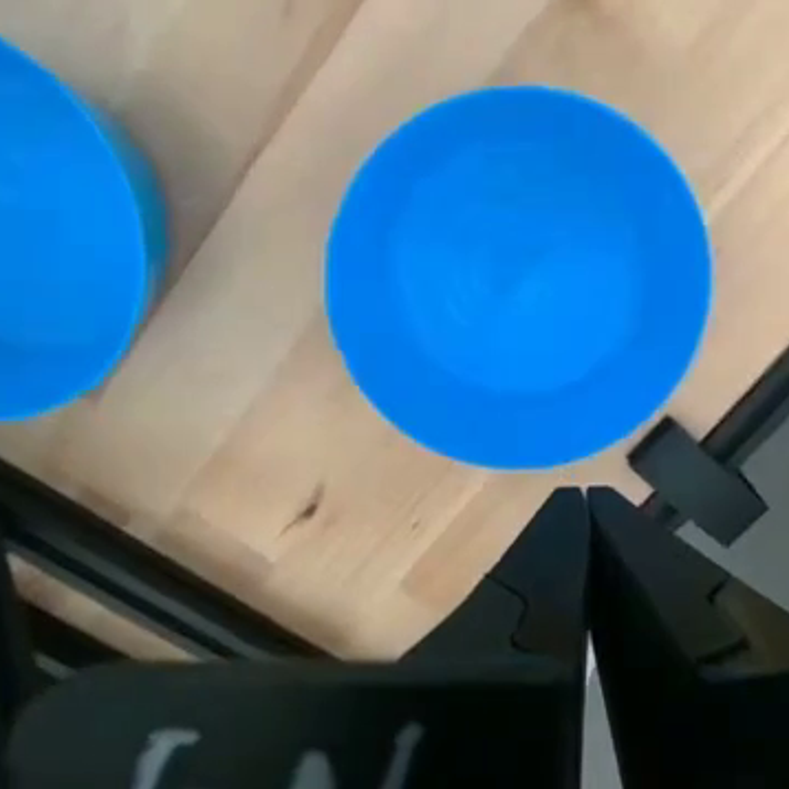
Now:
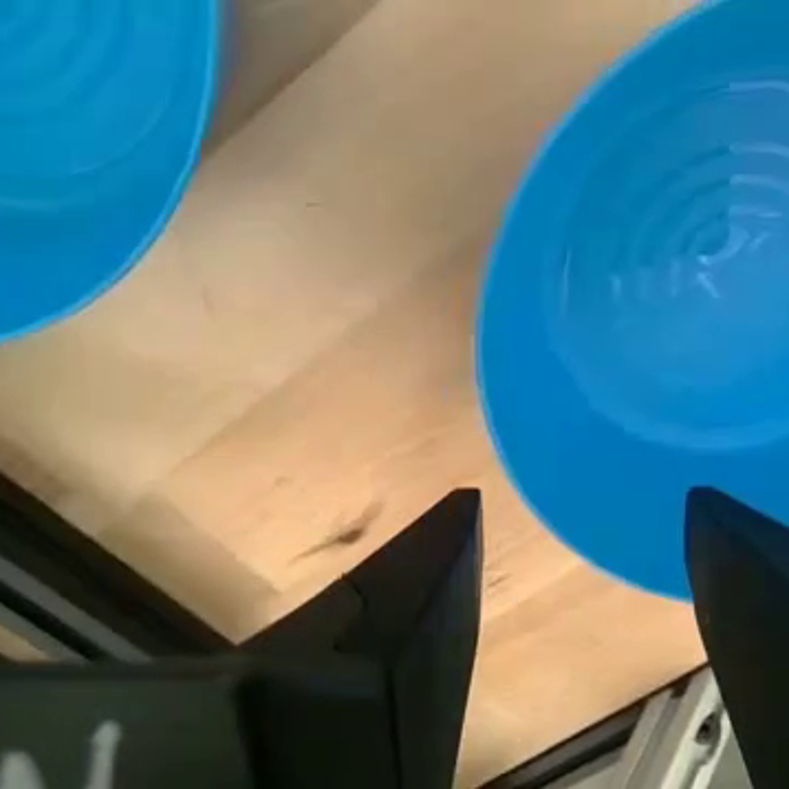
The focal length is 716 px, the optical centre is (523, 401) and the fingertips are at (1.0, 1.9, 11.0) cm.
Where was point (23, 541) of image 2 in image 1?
[133, 559]
